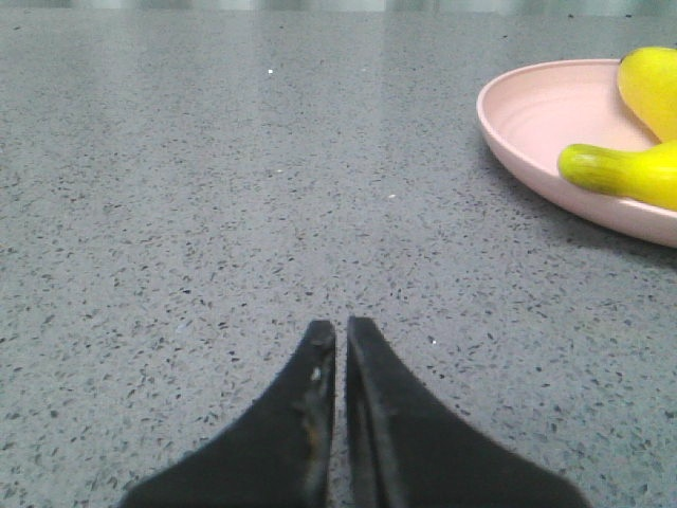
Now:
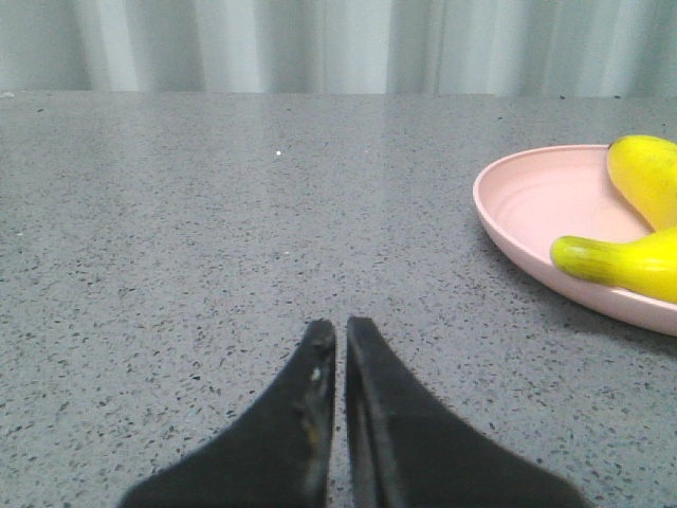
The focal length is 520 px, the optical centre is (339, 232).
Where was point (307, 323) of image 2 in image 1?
[301, 239]
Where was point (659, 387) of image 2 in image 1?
[663, 300]
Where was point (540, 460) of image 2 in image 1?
[539, 369]
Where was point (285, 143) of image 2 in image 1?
[277, 61]
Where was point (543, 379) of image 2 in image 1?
[543, 292]
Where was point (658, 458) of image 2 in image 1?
[660, 367]
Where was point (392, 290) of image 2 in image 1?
[390, 207]
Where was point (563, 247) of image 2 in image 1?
[571, 155]
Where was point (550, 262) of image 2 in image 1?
[556, 174]
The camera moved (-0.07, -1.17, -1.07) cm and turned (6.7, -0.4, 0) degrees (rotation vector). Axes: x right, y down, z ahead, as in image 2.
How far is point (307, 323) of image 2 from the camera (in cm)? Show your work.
Match in image 1: (301, 239)
Lens distortion: small
With the camera's turn undone = (301, 239) rotated by (-6.7, 0.4, 0) degrees = (304, 300)
Disparity in y = 300 − 323 = -23 px
Pixels from centre = 300 − 232 = 68 px
Depth = (focal length × move down − pixels from centre × move ahead) ÷ disparity = (520 × (-1.17) − 68 × (-1.07)) ÷ (-23) = (-608.4 − (-72.76)) ÷ (-23) = -535.64 ÷ (-23) = 23.3 cm
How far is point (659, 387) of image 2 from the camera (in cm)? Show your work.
Match in image 1: (663, 300)
Lens distortion: small
With the camera's turn undone = (663, 300) rotated by (-6.7, 0.4, 0) degrees = (675, 364)
Disparity in y = 364 − 387 = -23 px
Pixels from centre = 364 − 232 = 132 px
Depth = (focal length × move down − pixels from centre × move ahead) ÷ disparity = (520 × (-1.17) − 132 × (-1.07)) ÷ (-23) = (-608.4 − (-141.24)) ÷ (-23) = -467.16 ÷ (-23) = 20.3 cm
